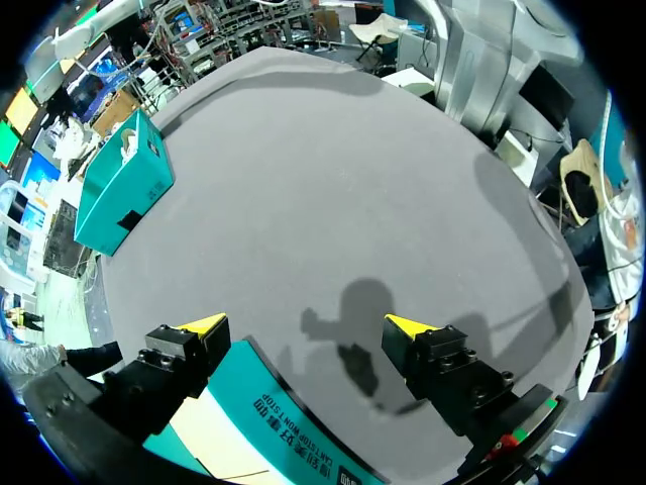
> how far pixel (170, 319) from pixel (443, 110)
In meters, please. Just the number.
1.098
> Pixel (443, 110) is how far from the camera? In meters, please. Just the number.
0.637
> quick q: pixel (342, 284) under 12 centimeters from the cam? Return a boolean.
false
